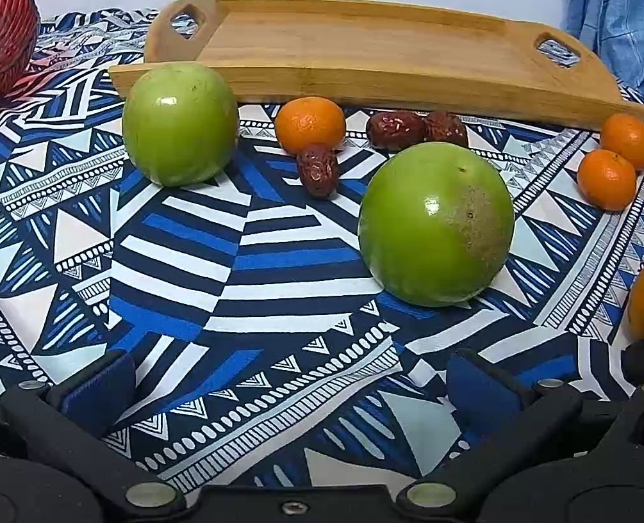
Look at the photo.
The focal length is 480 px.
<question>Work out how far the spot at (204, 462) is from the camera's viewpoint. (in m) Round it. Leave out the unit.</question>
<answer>0.13</answer>
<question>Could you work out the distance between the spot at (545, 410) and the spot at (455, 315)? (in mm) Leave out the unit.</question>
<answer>90</answer>
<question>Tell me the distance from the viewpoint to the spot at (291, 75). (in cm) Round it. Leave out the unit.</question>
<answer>27</answer>
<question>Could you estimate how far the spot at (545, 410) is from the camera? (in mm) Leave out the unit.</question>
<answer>86</answer>
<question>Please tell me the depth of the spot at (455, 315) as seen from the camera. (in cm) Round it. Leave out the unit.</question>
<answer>17</answer>
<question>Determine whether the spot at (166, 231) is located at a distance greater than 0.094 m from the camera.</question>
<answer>yes</answer>
